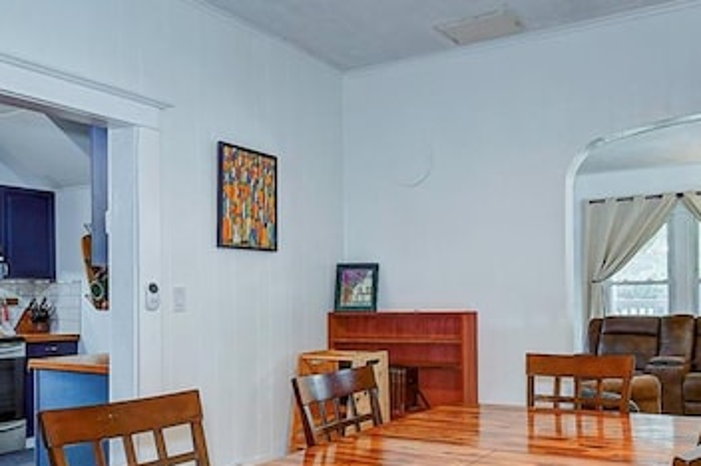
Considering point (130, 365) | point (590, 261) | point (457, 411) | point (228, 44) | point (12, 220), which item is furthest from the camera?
point (590, 261)

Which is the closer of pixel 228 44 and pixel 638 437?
pixel 638 437

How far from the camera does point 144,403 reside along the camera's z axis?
1713 mm

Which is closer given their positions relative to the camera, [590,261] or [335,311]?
[335,311]

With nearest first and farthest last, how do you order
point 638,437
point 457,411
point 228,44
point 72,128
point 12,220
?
point 638,437 → point 457,411 → point 228,44 → point 72,128 → point 12,220

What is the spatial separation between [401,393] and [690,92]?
2272 mm

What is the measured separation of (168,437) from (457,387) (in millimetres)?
1631

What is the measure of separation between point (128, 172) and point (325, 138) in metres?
1.47

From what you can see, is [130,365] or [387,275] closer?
[130,365]

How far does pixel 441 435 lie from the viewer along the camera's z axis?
205cm

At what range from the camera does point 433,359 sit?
401 centimetres

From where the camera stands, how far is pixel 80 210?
6.21 m

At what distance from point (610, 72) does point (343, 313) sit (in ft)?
6.95

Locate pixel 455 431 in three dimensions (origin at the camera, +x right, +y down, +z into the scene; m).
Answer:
(0.34, 0.64, 2.10)

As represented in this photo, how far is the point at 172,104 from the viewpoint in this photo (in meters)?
3.37

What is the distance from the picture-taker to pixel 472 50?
4.02 metres

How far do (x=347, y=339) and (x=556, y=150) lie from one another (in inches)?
68.4

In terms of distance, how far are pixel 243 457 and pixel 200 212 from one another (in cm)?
131

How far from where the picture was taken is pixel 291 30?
3889 millimetres

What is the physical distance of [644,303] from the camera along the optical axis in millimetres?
6988

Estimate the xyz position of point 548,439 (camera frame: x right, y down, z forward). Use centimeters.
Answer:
(60, 62, 192)

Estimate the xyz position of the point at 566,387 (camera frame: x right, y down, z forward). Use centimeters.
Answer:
(133, 95, 391)

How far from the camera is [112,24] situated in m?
3.17
